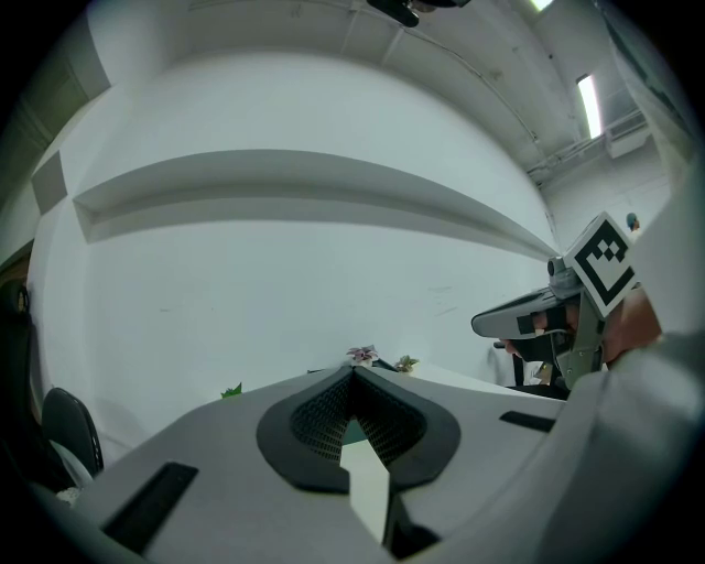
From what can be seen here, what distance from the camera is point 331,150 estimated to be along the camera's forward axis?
17.39 inches

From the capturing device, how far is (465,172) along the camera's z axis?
0.700m

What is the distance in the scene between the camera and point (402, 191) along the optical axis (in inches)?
25.33

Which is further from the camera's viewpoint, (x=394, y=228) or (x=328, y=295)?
(x=394, y=228)

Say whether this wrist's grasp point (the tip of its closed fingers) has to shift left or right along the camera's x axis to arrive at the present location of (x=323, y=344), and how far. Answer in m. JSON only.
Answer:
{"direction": "left", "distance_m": 0.095}

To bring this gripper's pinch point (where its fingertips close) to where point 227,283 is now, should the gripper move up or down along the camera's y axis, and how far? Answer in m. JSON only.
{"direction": "up", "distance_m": 0.055}

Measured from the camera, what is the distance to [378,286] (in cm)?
59.6

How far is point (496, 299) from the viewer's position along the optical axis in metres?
0.858

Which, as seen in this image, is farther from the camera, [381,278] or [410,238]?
[410,238]

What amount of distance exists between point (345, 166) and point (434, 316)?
0.679 metres

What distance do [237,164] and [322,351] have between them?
0.665 metres

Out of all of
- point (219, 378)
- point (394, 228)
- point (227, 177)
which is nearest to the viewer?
point (219, 378)

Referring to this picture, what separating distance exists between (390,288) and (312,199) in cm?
44.2

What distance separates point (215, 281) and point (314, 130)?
59.2 cm

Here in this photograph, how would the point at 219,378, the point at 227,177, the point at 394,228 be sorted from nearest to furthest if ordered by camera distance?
the point at 219,378, the point at 227,177, the point at 394,228

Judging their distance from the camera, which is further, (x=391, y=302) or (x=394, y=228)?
(x=394, y=228)

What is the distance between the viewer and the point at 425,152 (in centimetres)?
60.6

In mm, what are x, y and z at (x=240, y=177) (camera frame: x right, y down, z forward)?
(-389, -375, 464)

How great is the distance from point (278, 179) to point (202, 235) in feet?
1.076

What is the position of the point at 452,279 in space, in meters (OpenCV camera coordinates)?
(0.489, -0.024, 0.733)

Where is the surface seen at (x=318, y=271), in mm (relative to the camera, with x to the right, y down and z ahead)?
(-105, -41, 537)

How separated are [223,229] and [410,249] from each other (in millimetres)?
710

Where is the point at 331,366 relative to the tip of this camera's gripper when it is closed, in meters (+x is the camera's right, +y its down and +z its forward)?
(-0.072, 0.210, 0.388)

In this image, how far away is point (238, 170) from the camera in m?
0.427

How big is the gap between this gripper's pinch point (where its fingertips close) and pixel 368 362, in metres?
0.382

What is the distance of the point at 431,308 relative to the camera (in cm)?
66.2

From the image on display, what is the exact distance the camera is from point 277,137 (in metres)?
0.392
